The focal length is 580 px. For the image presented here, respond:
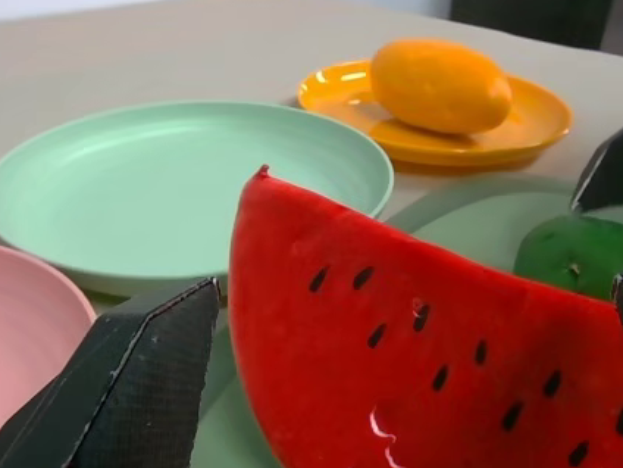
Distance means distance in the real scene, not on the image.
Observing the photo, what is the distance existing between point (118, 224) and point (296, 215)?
0.17 metres

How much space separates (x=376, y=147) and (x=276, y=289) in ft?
0.58

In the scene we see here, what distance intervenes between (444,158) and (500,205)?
0.05 metres

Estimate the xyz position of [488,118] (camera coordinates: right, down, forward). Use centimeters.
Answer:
(11.1, -7.2, 35.5)

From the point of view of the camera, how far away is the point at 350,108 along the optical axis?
42.4cm

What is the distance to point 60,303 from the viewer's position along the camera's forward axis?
0.670 ft

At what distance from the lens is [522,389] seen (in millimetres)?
114

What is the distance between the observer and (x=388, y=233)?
5.32 inches

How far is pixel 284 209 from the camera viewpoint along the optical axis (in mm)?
151

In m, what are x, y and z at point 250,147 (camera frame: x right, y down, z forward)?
(-0.037, -0.053, 0.367)

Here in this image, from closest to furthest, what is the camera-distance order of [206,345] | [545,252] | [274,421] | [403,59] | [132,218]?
[206,345]
[274,421]
[545,252]
[132,218]
[403,59]

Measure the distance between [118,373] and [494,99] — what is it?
0.33m

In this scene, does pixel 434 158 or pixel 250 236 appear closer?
pixel 250 236

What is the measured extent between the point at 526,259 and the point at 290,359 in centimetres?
10.3

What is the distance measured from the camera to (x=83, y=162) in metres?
0.35

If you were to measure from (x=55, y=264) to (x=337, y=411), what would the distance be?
137 mm

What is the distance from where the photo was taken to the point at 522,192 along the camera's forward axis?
1.066 feet

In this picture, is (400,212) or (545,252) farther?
(400,212)

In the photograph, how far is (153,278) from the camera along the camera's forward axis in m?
0.22

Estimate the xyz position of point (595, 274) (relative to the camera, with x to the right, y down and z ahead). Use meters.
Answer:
(0.095, 0.014, 0.185)

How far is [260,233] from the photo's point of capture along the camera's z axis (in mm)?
153

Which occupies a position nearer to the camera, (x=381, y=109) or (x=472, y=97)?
(x=472, y=97)

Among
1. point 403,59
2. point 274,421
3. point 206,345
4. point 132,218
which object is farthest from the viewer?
point 403,59
